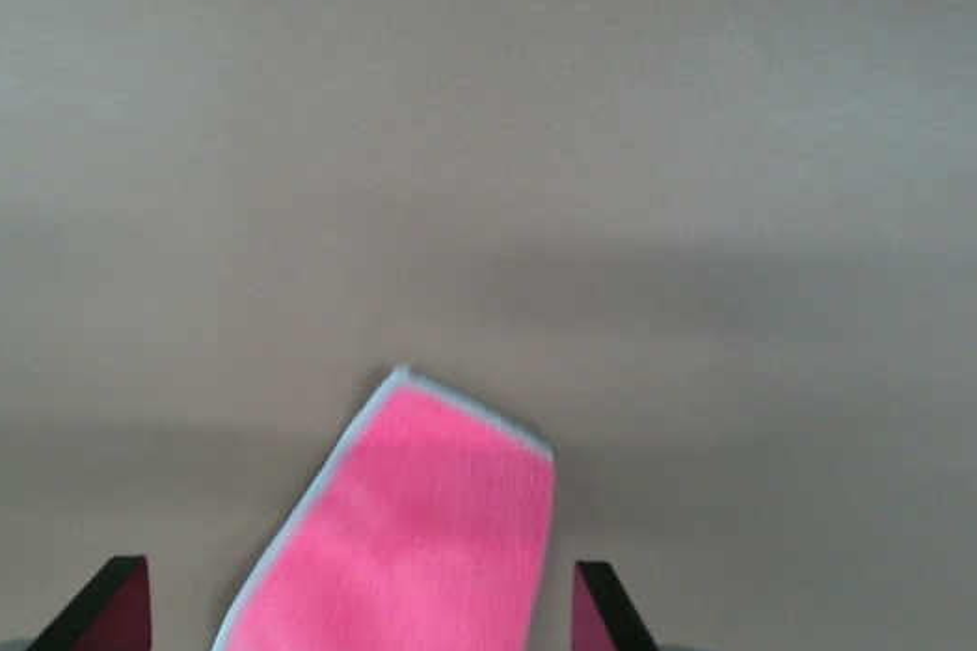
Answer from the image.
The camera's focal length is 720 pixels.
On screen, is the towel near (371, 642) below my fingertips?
yes
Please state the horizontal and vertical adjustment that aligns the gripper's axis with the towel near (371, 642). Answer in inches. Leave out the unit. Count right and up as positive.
[-0.2, -3.0]
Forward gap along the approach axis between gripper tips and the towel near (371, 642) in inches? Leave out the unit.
3.9
